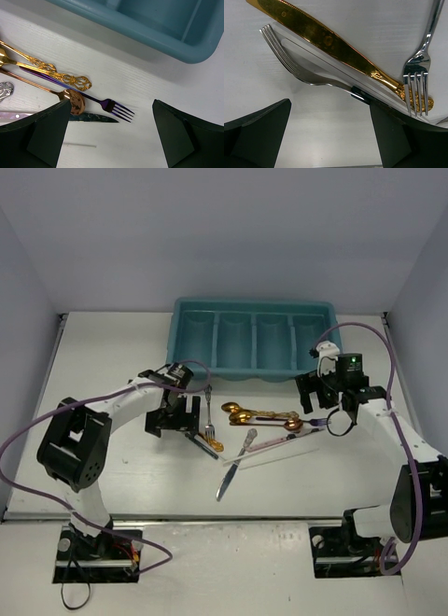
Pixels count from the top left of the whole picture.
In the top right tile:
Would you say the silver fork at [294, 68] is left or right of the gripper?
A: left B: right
A: left
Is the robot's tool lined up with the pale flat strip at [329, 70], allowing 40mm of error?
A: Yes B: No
A: Yes
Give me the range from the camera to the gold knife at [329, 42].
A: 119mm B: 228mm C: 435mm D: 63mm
A: 119mm
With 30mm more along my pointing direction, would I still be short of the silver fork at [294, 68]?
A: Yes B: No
B: No
